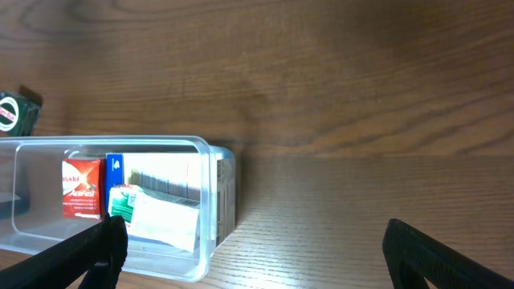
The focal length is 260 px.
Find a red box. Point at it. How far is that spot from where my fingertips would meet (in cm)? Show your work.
Where the fingertips would meet: at (254, 239), depth ≈ 9.5 cm
Red box: at (83, 171), depth ≈ 32.8 cm
Forward = object depth - fingertip depth = 32.8 - 9.5 = 23.3 cm
Right of the fingertips ≈ -21.8 cm
Down from the fingertips ≈ 0.1 cm
Distance = √(forward² + right² + down²) = √(23.3² + (-21.8)² + 0.1²) = 31.9 cm
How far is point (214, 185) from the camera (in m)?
0.244
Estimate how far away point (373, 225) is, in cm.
27.8
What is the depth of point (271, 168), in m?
0.314
